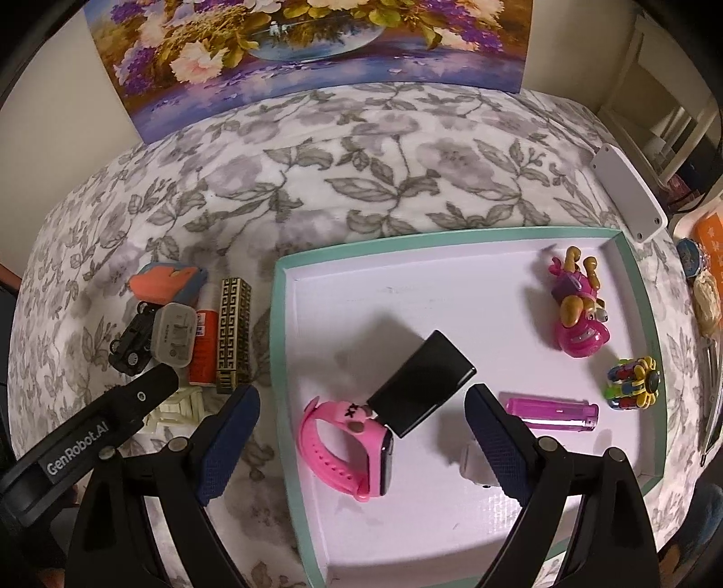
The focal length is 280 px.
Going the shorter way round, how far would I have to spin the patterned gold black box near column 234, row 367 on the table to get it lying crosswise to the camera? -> 86 degrees
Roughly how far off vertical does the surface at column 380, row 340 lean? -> 89 degrees
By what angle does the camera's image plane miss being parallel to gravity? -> 69 degrees
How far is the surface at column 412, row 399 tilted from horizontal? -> 6 degrees
